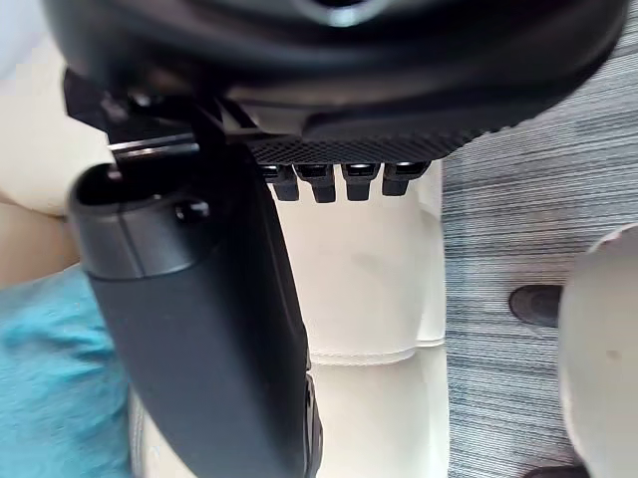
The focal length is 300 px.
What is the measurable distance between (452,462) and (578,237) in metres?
0.463

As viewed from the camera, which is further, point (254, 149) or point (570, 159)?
point (570, 159)

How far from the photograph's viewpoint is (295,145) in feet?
0.225

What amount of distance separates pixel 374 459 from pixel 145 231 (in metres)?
0.299

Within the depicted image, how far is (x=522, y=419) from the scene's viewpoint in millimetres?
513

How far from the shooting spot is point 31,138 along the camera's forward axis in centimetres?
44.1

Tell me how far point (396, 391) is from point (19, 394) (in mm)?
371

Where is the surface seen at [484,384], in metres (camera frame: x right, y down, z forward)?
(0.290, 0.260, 0.547)

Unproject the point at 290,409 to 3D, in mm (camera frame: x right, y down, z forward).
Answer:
(-8, 39, 69)

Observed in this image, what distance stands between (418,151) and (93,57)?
67 mm

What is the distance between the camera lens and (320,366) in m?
0.272

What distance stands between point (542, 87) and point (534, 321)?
582 mm

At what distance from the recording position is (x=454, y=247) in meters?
0.603

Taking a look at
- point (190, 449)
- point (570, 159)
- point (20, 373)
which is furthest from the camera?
point (570, 159)

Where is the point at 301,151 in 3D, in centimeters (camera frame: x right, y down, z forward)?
(-0.6, -2.2, 7.2)

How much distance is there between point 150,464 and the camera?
33.7cm

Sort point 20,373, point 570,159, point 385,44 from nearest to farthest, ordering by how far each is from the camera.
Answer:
point 385,44
point 20,373
point 570,159

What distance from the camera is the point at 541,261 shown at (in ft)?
1.736

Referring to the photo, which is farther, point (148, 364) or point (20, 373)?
point (20, 373)

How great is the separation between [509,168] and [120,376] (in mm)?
710

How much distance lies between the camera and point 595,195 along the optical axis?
50.7cm

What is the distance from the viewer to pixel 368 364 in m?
0.275

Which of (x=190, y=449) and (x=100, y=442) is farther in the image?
(x=100, y=442)
